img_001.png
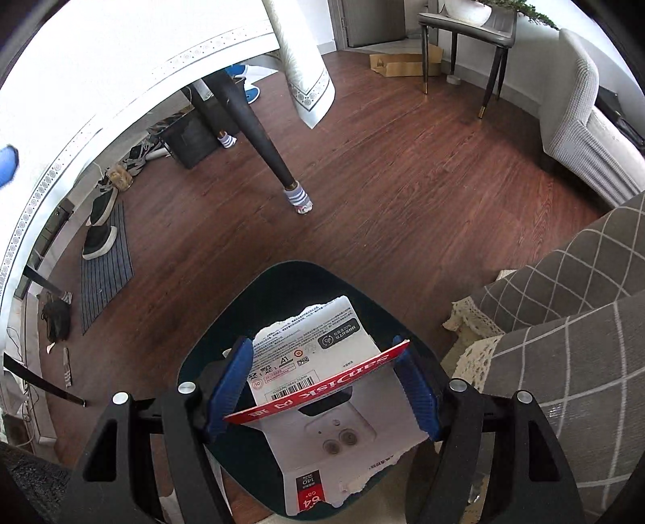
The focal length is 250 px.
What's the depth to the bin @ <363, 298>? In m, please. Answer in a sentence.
The camera depth at the bin @ <363, 298> is 0.226 metres.

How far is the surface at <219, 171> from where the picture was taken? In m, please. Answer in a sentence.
The surface at <219, 171> appears at a camera distance of 0.807 metres.

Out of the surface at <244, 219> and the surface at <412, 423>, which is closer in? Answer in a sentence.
In the depth comparison of the surface at <244, 219> and the surface at <412, 423>, the closer one is the surface at <412, 423>.

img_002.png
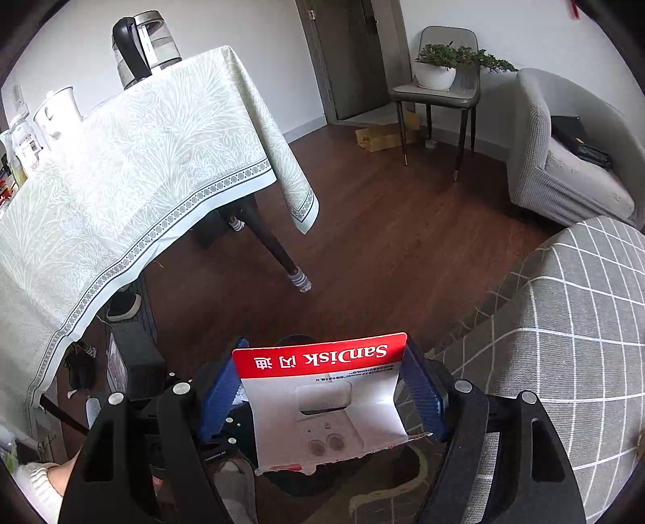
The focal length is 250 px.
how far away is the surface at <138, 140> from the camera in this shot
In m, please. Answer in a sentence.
From where the picture was taken, the surface at <138, 140> is about 0.258 metres away.

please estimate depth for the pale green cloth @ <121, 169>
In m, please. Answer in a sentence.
From where the picture was taken, the pale green cloth @ <121, 169> is about 0.260 metres away.

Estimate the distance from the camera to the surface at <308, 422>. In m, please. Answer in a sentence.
In camera coordinates, the surface at <308, 422> has a depth of 0.105 metres.

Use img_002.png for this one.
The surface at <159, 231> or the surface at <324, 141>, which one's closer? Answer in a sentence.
Between the surface at <324, 141> and the surface at <159, 231>, the one more in the foreground is the surface at <159, 231>.

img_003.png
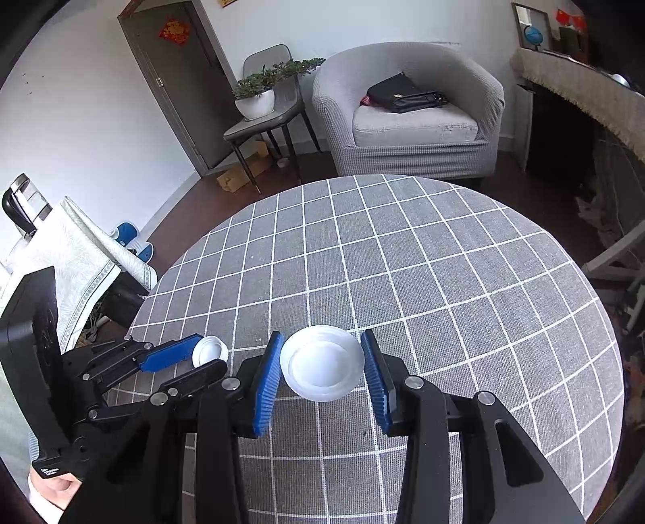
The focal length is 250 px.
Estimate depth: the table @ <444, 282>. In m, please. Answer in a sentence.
The table @ <444, 282> is at a depth of 0.163 metres.

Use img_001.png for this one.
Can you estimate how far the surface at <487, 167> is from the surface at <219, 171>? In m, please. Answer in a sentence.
Measured in 3D, the distance from the surface at <219, 171> to the surface at <487, 167> is 0.945 metres.

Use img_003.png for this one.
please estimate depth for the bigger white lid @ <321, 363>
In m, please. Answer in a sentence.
The bigger white lid @ <321, 363> appears at a camera distance of 0.114 metres.

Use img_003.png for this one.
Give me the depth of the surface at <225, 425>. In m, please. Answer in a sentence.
The surface at <225, 425> sits 0.056 metres from the camera.

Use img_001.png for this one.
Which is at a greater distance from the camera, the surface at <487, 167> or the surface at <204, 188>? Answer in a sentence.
Out of the surface at <487, 167> and the surface at <204, 188>, the one further from the camera is the surface at <204, 188>.

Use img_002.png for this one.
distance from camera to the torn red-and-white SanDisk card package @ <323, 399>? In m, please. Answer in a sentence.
The camera is separated from the torn red-and-white SanDisk card package @ <323, 399> by 0.108 metres.

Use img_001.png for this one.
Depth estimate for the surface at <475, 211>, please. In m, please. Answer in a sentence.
Seen from the camera, the surface at <475, 211> lies at a depth of 0.568 metres.

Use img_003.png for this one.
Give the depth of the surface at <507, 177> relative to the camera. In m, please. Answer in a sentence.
Seen from the camera, the surface at <507, 177> lies at a depth of 0.938 metres.

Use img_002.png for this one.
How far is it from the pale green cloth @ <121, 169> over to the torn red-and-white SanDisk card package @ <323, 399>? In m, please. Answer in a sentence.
The real-world distance between the pale green cloth @ <121, 169> and the torn red-and-white SanDisk card package @ <323, 399> is approximately 0.404 metres.

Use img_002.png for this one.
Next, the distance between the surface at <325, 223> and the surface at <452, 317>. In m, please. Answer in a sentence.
The Euclidean distance from the surface at <325, 223> to the surface at <452, 317> measures 0.624 metres.

